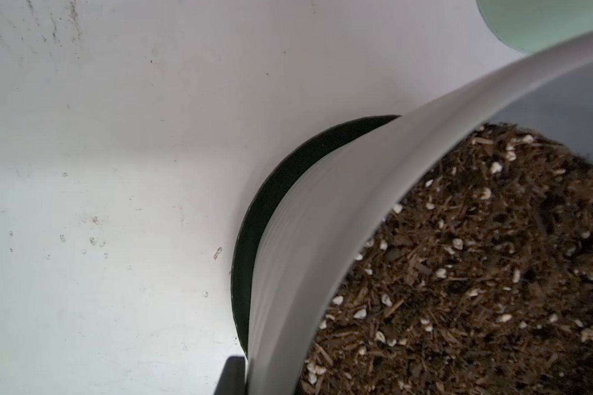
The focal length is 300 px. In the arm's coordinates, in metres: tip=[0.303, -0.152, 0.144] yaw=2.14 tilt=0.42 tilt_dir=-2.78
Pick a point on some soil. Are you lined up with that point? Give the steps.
Soil: at (480, 359)
Going straight down, the gripper lands at: (262, 370)
Error right in the image ≈ 0.110 m
Error up in the image ≈ -0.025 m (as if seen from straight overhead; perspective puts the point's pixel above the landing spot)
Image right, in the arm's axes = (cos(yaw), sin(yaw)) = (cos(2.14), sin(2.14)) = (-0.539, 0.842)
Image up, in the arm's axes = (-sin(yaw), cos(yaw)) = (-0.842, -0.539)
Move = error right × image right + error up × image up = 0.110 × (-0.539, 0.842) + (-0.025) × (-0.842, -0.539) = (-0.038, 0.106) m
Goal = tip + move = (0.303, -0.152) + (-0.038, 0.106) = (0.265, -0.046) m
Length of the move = √((-0.038)² + 0.106²) = 0.113 m
Lined up (within 0.02 m)? 0.113 ≥ 0.02, so no
